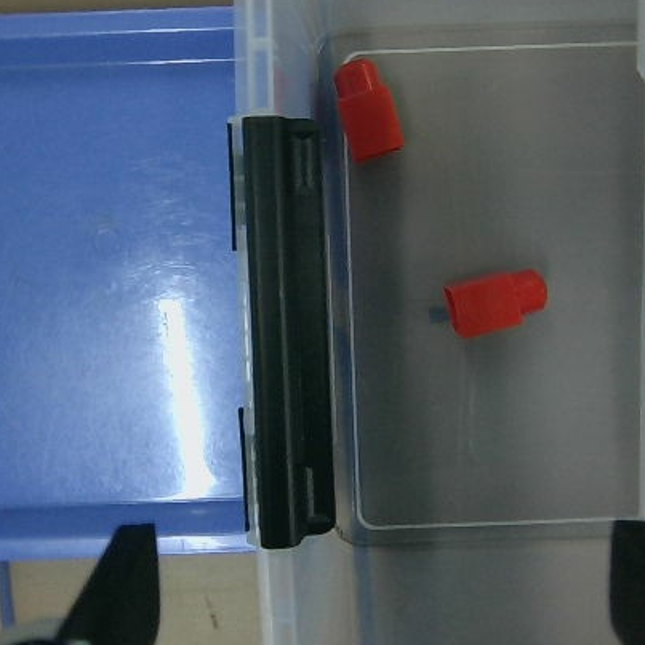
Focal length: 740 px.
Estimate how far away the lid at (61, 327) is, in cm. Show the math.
Real size ≈ 33.3 cm
Opposite edges: (49, 15), (70, 553)
Size in the image = √((70 - 49)² + (553 - 15)²) = 538 px
Distance from the camera = focal length × real size / size in the image = 740 × 33.3 / 538 = 45.8 cm
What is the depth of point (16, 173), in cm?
47.1
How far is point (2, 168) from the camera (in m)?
0.471
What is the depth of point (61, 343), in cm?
47.7
